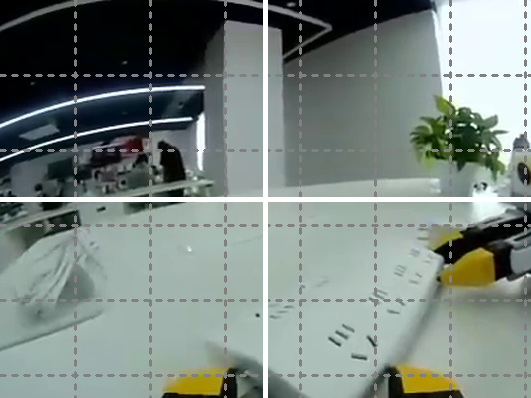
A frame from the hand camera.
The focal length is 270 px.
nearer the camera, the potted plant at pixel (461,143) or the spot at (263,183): the potted plant at pixel (461,143)
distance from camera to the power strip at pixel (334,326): 4.4 in
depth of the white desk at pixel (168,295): 9.5 in
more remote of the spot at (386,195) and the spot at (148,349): the spot at (386,195)
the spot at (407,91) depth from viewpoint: 85.7 in
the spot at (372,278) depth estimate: 6.1 in
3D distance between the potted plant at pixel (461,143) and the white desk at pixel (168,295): 35.5 in
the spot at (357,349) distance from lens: 3.8 in
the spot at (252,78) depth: 109.0 in
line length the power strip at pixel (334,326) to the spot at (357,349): 0.7 in
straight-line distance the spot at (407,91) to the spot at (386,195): 78.6 in
